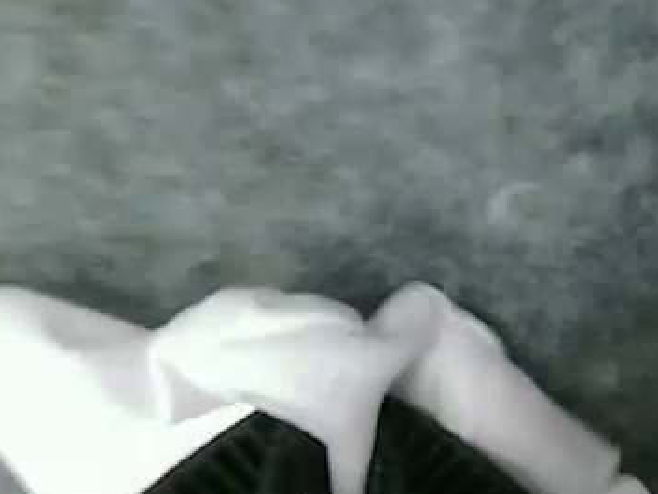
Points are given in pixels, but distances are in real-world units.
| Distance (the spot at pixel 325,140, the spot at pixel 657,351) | 5.3 cm. |
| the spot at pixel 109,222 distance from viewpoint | 12.7 cm. |
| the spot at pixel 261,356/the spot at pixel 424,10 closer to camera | The spot at pixel 424,10. |
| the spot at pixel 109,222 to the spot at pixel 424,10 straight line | 5.9 cm. |
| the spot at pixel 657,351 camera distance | 11.2 cm. |
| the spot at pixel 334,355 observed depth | 12.4 cm. |
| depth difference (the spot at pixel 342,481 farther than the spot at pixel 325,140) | 2.0 cm. |
